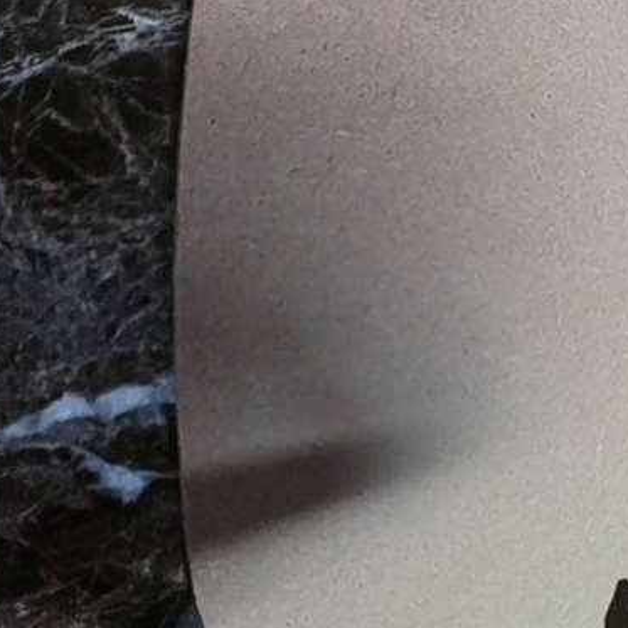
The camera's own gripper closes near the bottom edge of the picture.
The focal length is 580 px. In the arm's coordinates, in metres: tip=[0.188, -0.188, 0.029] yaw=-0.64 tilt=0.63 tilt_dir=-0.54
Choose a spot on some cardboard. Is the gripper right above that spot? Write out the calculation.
Cardboard: pixel (505, 157)
Where the gripper would land: (338, 556)
Gap right in the picture: about 0.043 m
Gap up in the picture: about 0.074 m
Picture right, in the arm's axes = (cos(yaw), sin(yaw)) = (cos(-0.64), sin(-0.64)) = (0.802, -0.597)
Picture up, in the arm's axes = (-sin(yaw), cos(yaw)) = (0.597, 0.802)
Move = gap right * picture right + gap up * picture up = 0.043 * (0.802, -0.597) + 0.074 * (0.597, 0.802) = (0.079, 0.034) m
Goal = tip + move = (0.188, -0.188) + (0.079, 0.034) = (0.267, -0.154) m
Length of the move = sqrt(0.079^2 + 0.034^2) = 0.086 m
Lined up (within 0.02 m)? 0.086 >= 0.02, so no
